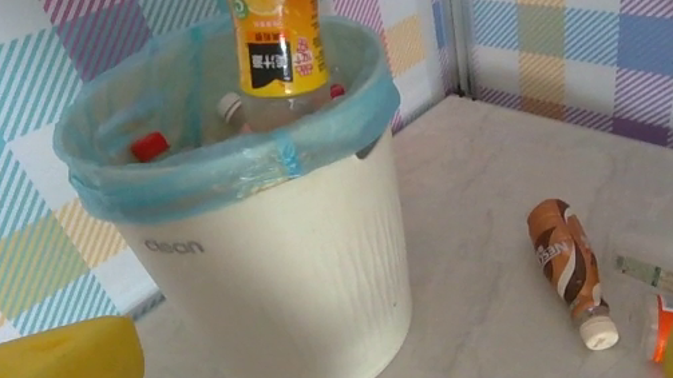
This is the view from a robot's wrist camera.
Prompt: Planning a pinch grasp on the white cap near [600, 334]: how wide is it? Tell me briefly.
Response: The white cap near [600, 334] measures 3.2 cm across.

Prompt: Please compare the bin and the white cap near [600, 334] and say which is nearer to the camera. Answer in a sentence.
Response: Looking at the bin and the white cap near [600, 334], what sits nearer the lens is the bin.

